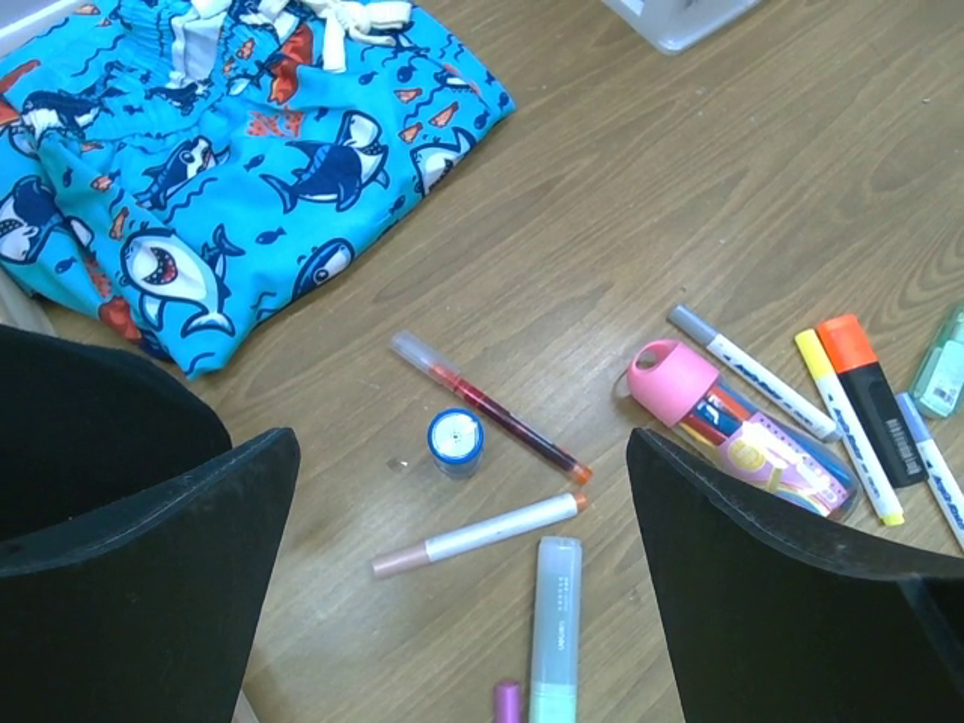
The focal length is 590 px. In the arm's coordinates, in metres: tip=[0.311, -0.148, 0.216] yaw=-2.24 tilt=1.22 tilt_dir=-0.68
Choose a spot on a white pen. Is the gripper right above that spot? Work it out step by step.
White pen: pixel (481, 535)
Where the gripper would land: (467, 520)
Gap right in the image ~ 0.007 m
Gap up in the image ~ -0.009 m
Image right, in the arm's axes = (cos(yaw), sin(yaw)) = (cos(-2.24), sin(-2.24)) = (-0.620, -0.784)
Image up, in the arm's axes = (-sin(yaw), cos(yaw)) = (0.784, -0.620)
Move = gap right * image right + gap up * image up = 0.007 * (-0.620, -0.784) + (-0.009) * (0.784, -0.620) = (-0.011, 0.000) m
Goal = tip + move = (0.311, -0.148) + (-0.011, 0.000) = (0.300, -0.148) m
Distance to move = sqrt((-0.011)**2 + 0.000**2) = 0.011 m
Lined up (within 0.02 m)? 0.011 < 0.02, so yes
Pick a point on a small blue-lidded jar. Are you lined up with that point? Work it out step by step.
Small blue-lidded jar: pixel (452, 440)
Where the gripper would land: (467, 520)
Gap right in the image ~ -0.008 m
Gap up in the image ~ 0.032 m
Image right, in the arm's axes = (cos(yaw), sin(yaw)) = (cos(-2.24), sin(-2.24)) = (-0.620, -0.784)
Image up, in the arm's axes = (-sin(yaw), cos(yaw)) = (0.784, -0.620)
Move = gap right * image right + gap up * image up = -0.008 * (-0.620, -0.784) + 0.032 * (0.784, -0.620) = (0.030, -0.014) m
Goal = tip + move = (0.311, -0.148) + (0.030, -0.014) = (0.341, -0.162) m
Distance to move = sqrt(0.030**2 + (-0.014)**2) = 0.033 m
Lined up (within 0.02 m)? 0.033 >= 0.02, so no
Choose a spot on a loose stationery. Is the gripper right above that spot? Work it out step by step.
Loose stationery: pixel (738, 428)
Where the gripper would land: (467, 520)
Gap right in the image ~ 0.145 m
Gap up in the image ~ 0.044 m
Image right, in the arm's axes = (cos(yaw), sin(yaw)) = (cos(-2.24), sin(-2.24)) = (-0.620, -0.784)
Image up, in the arm's axes = (-sin(yaw), cos(yaw)) = (0.784, -0.620)
Move = gap right * image right + gap up * image up = 0.145 * (-0.620, -0.784) + 0.044 * (0.784, -0.620) = (-0.055, -0.141) m
Goal = tip + move = (0.311, -0.148) + (-0.055, -0.141) = (0.256, -0.289) m
Distance to move = sqrt((-0.055)**2 + (-0.141)**2) = 0.151 m
Lined up (within 0.02 m)? 0.151 >= 0.02, so no
